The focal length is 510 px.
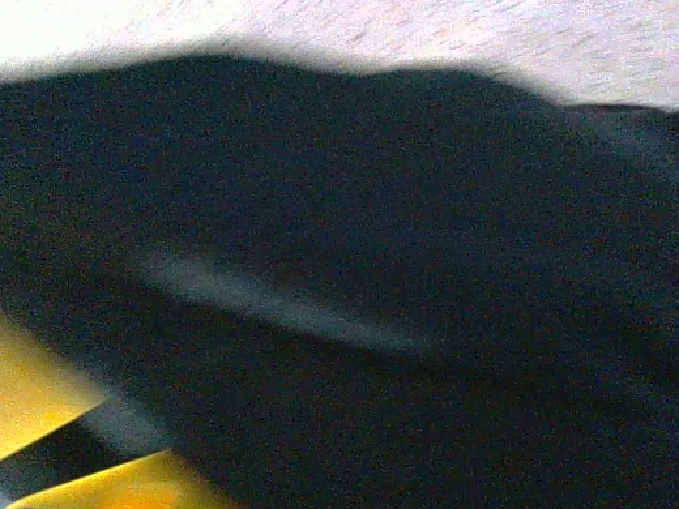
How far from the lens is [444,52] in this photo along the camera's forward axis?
294mm

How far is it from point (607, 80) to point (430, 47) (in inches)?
3.87

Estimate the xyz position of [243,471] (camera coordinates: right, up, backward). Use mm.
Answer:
(-12, -27, -64)

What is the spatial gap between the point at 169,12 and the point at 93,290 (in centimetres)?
36.7

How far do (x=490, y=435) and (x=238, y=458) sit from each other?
0.04 meters

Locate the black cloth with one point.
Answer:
(428, 313)

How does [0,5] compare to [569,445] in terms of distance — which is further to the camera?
[0,5]

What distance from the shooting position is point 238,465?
6.4cm

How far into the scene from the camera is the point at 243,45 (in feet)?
1.12

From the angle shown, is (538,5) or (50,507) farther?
(538,5)

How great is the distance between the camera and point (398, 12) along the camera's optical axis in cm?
31.2

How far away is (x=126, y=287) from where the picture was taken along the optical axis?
0.233 feet

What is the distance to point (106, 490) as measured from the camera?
0.232 ft

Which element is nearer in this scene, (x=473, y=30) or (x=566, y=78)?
(x=566, y=78)

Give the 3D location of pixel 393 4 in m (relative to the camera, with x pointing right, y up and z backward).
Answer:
(0.033, 0.153, -0.315)

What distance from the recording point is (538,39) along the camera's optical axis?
0.911 ft

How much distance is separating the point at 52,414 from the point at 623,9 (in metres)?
0.31

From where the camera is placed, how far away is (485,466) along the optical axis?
0.07 metres
